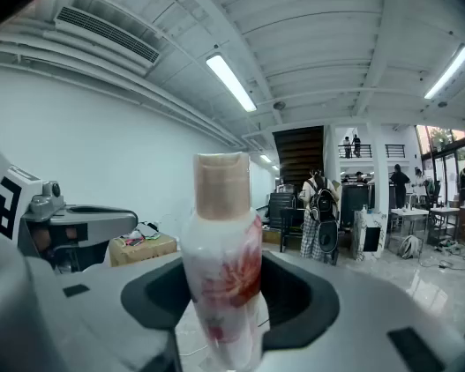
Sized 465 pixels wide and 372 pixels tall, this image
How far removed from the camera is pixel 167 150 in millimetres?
2297

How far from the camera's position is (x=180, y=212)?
2.54m

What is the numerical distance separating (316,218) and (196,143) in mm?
2725

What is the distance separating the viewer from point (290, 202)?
2993 mm

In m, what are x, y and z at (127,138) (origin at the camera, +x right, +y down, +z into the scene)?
(-1.623, -0.756, 1.669)

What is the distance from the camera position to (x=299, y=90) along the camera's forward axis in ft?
6.23

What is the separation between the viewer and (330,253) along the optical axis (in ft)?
5.68

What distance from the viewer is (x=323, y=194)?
1.58m

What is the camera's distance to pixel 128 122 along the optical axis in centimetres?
165.3

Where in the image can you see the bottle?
[226,261]

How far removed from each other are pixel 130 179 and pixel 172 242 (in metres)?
1.24

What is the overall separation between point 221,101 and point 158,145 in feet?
4.69

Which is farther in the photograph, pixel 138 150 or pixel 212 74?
pixel 138 150

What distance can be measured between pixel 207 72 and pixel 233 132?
2.04m

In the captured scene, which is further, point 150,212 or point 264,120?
point 264,120

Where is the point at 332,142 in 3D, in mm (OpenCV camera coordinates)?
(2231, -977, 2521)

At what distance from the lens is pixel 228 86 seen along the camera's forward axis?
1.50 m

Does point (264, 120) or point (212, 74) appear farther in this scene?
point (264, 120)
